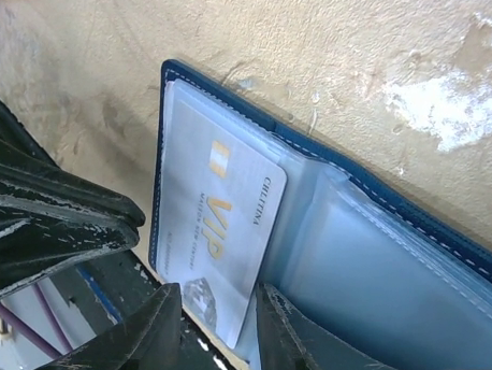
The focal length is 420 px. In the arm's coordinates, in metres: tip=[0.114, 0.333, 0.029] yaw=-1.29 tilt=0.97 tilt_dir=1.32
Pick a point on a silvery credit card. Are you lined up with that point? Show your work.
Silvery credit card: at (222, 189)
Going straight down, the gripper lands at: (235, 284)
Gap right in the picture ~ -0.006 m
Gap up in the picture ~ 0.035 m
Picture right, in the arm's axes = (cos(yaw), sin(yaw)) = (cos(-1.29), sin(-1.29)) = (0.277, -0.961)
Picture up, in the arm's axes = (-sin(yaw), cos(yaw)) = (0.961, 0.277)
Move = gap right * picture right + gap up * picture up = -0.006 * (0.277, -0.961) + 0.035 * (0.961, 0.277) = (0.032, 0.015) m
Goal = tip + move = (0.114, 0.333) + (0.032, 0.015) = (0.146, 0.348) m
Distance to move = sqrt(0.032**2 + 0.015**2) = 0.035 m
Lined up (within 0.02 m)? 0.035 >= 0.02, so no
